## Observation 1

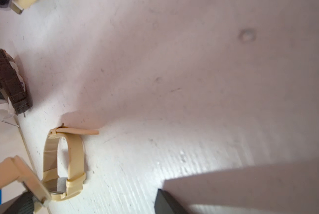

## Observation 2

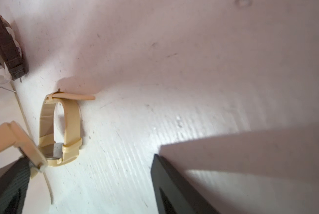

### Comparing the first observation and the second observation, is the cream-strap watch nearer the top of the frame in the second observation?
Yes

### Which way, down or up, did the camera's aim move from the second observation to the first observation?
Up

